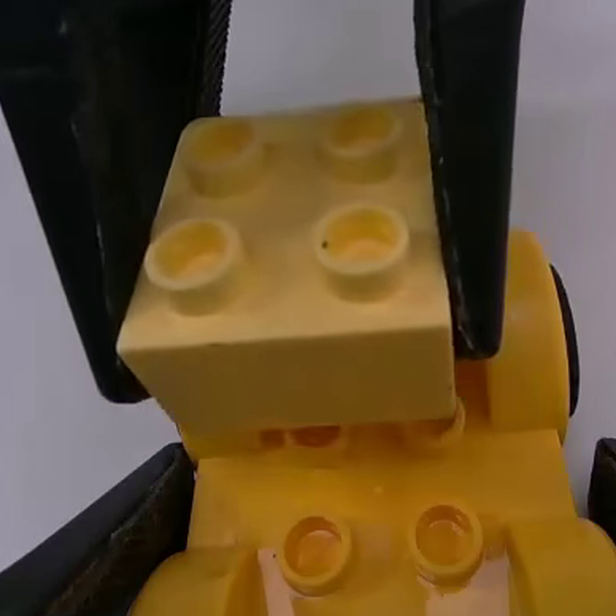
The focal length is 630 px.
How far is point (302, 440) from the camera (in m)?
0.087
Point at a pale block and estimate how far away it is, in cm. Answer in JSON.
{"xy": [299, 367], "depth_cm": 6.4}
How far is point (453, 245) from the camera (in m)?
0.062
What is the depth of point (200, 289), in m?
0.061
